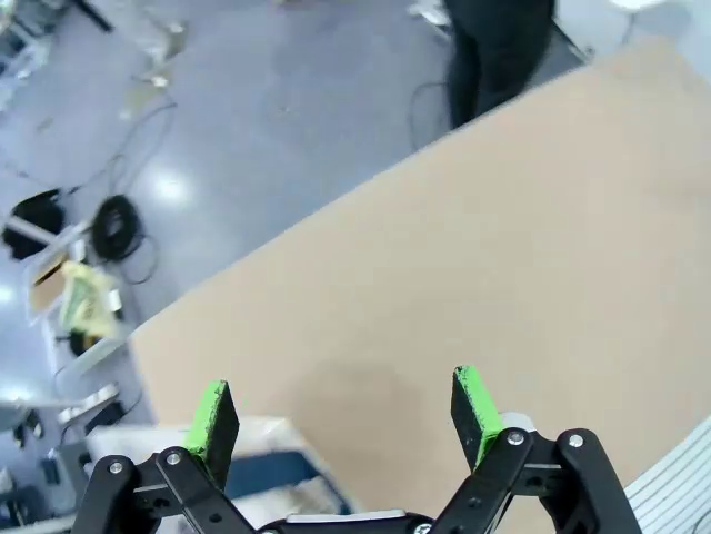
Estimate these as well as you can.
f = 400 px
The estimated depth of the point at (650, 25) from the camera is 90.8 centimeters.
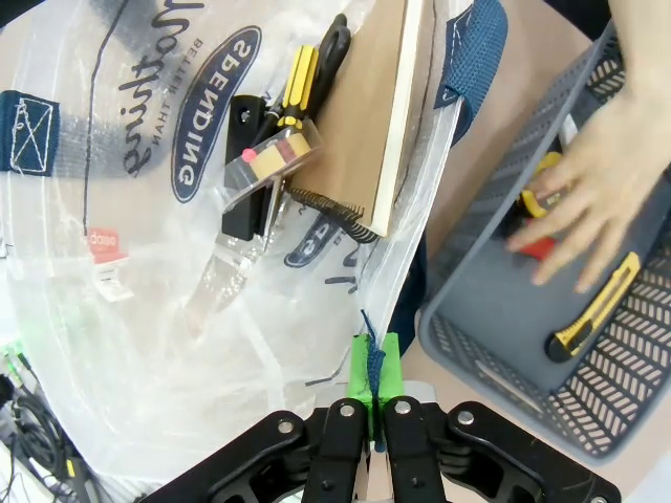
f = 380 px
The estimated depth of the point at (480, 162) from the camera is 32.3 centimeters.
